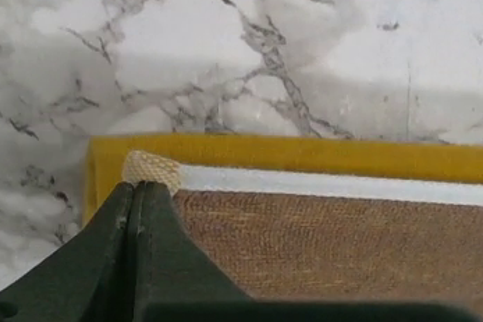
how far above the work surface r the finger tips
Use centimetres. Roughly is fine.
To bring its tips level with the work surface, the hand must descend 8 cm.

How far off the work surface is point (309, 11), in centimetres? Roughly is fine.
Measured up from the work surface, point (309, 11) is at 0 cm.

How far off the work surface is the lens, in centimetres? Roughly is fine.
The camera is 22 cm above the work surface.

